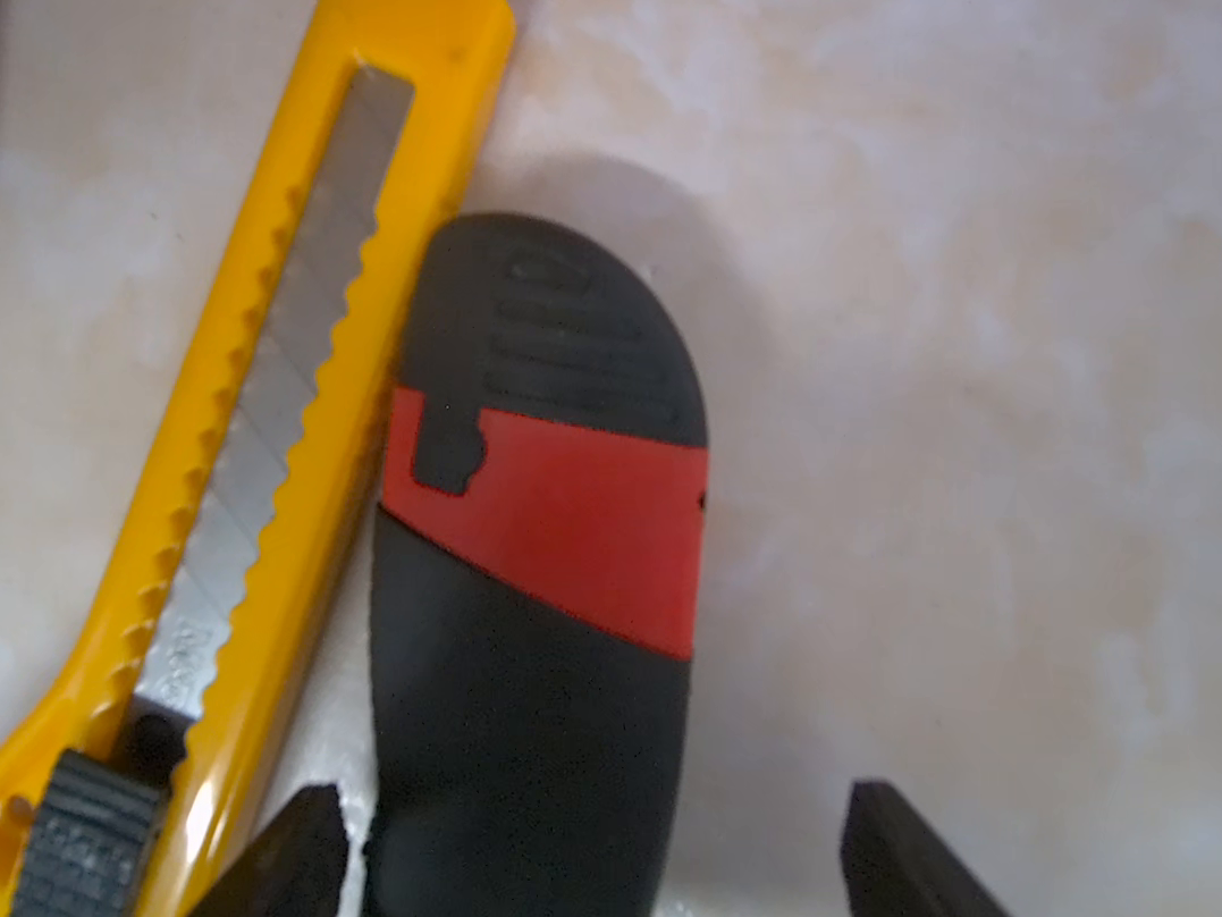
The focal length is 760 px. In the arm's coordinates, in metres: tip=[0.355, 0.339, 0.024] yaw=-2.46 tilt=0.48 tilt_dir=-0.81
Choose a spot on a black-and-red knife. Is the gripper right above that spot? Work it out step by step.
Black-and-red knife: pixel (544, 640)
Where the gripper would land: (596, 843)
Gap right in the picture ≈ -0.006 m
Gap up in the picture ≈ 0.026 m
Picture right, in the arm's axes = (cos(yaw), sin(yaw)) = (cos(-2.46), sin(-2.46)) = (-0.777, -0.630)
Picture up, in the arm's axes = (-sin(yaw), cos(yaw)) = (0.630, -0.777)
Move = gap right · picture right + gap up · picture up = -0.006 · (-0.777, -0.630) + 0.026 · (0.630, -0.777) = (0.021, -0.016) m
Target = tip + move = (0.355, 0.339) + (0.021, -0.016) = (0.376, 0.323) m
Distance to move = √(0.021² + (-0.016)²) = 0.026 m
Lined up (within 0.02 m)? 0.026 ≥ 0.02, so no
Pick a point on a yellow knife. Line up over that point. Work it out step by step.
Yellow knife: pixel (234, 415)
Where the gripper would land: (596, 843)
Gap right in the picture ≈ -0.046 m
Gap up in the picture ≈ 0.049 m
Picture right, in the arm's axes = (cos(yaw), sin(yaw)) = (cos(-2.46), sin(-2.46)) = (-0.777, -0.630)
Picture up, in the arm's axes = (-sin(yaw), cos(yaw)) = (0.630, -0.777)
Move = gap right · picture right + gap up · picture up = -0.046 · (-0.777, -0.630) + 0.049 · (0.630, -0.777) = (0.067, -0.009) m
Target = tip + move = (0.355, 0.339) + (0.067, -0.009) = (0.422, 0.330) m
Distance to move = √(0.067² + (-0.009)²) = 0.068 m
Lined up before moving (within 0.02 m)? 0.068 ≥ 0.02, so no
